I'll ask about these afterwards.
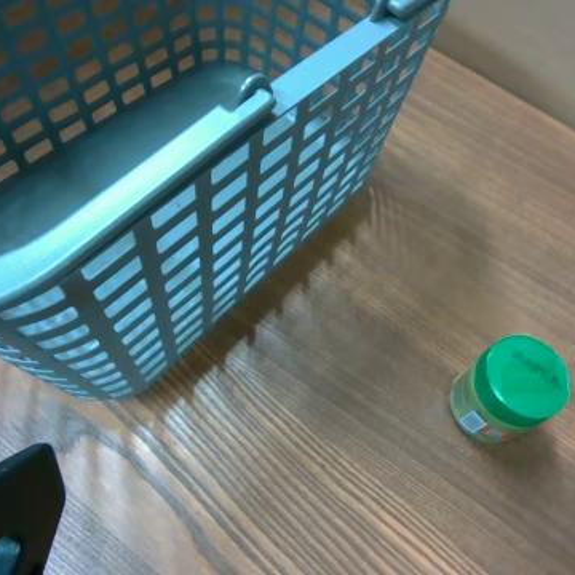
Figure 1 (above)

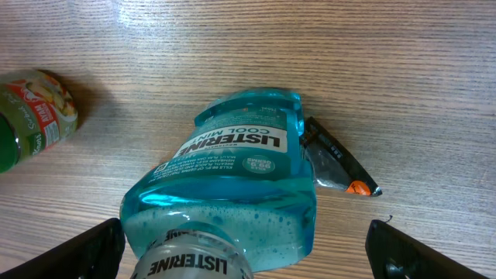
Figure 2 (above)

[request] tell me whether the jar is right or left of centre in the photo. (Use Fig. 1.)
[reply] Right.
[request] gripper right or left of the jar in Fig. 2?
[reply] Right.
